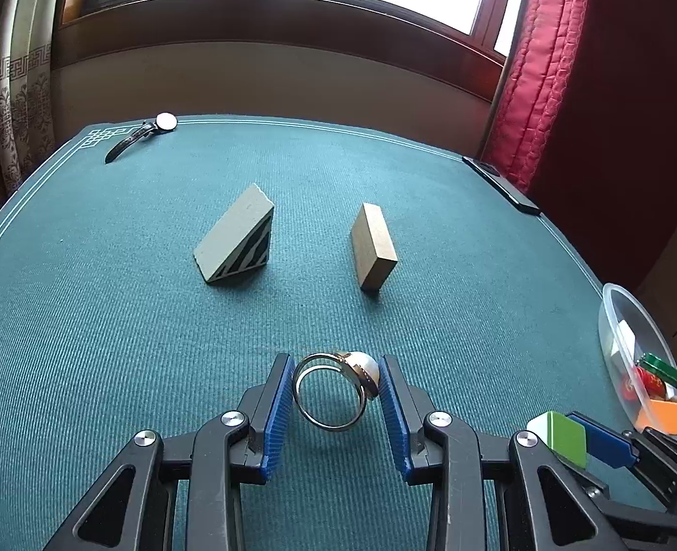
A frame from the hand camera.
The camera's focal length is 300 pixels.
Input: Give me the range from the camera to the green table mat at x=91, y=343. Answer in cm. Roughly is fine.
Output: 11
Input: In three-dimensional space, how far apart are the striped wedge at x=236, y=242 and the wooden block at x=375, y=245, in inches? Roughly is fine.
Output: 3
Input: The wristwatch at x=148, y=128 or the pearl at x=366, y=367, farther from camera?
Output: wristwatch
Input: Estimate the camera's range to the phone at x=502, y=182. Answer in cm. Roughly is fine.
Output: 44
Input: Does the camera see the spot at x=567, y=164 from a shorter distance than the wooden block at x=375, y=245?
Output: no
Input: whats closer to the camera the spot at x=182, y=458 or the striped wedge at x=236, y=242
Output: spot at x=182, y=458
